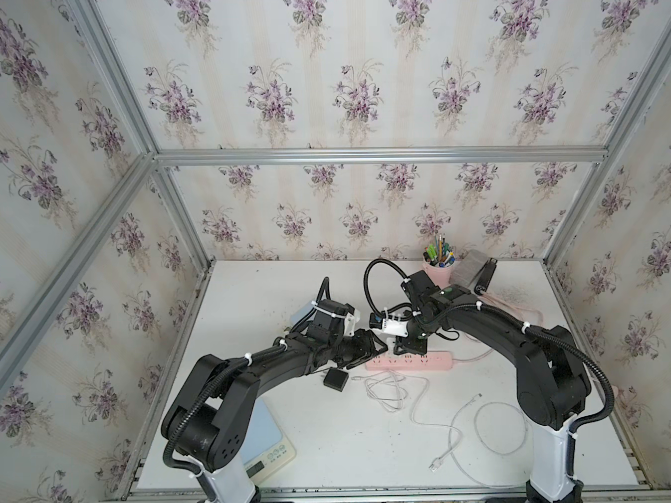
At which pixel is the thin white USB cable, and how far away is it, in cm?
(453, 419), 88.3 cm
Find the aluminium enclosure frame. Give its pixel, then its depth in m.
(158, 156), 0.935 m
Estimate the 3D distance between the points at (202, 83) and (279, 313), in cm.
60.4
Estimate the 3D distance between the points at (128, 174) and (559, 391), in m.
0.995
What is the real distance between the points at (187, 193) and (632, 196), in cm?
119.6
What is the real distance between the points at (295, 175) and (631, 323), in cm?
97.0
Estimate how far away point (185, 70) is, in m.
0.820
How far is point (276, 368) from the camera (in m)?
0.574
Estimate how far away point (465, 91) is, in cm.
88.3
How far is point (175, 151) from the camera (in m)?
0.938
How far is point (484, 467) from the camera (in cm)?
82.2
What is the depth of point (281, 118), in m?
0.912
